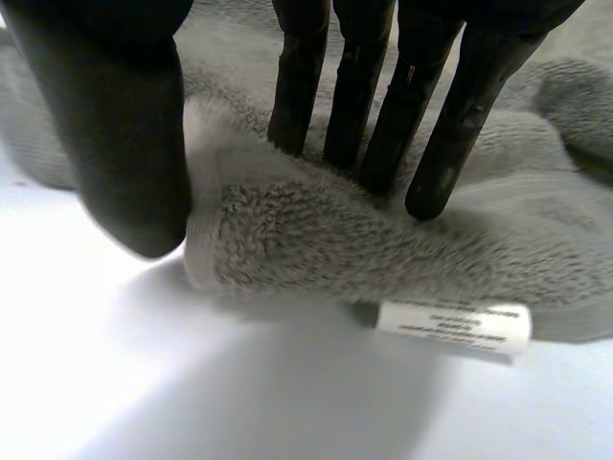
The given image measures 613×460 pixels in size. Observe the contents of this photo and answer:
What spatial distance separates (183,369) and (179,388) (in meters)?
0.01

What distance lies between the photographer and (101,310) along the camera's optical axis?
0.25 m

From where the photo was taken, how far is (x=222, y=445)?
0.21m

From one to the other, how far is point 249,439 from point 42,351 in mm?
138

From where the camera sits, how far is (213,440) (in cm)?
20.9

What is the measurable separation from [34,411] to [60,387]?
16 millimetres

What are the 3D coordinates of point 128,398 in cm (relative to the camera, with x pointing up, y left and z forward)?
(-10.1, 10.3, 22.2)

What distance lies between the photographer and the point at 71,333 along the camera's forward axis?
0.783ft

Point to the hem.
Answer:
(196, 220)

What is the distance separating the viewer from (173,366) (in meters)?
0.23

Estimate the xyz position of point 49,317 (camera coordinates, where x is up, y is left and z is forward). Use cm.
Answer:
(-5.9, 16.5, 24.3)

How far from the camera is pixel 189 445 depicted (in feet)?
0.68

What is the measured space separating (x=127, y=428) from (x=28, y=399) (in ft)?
0.19

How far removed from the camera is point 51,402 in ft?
0.69

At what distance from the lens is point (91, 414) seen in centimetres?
21.0

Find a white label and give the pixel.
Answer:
[450,326]
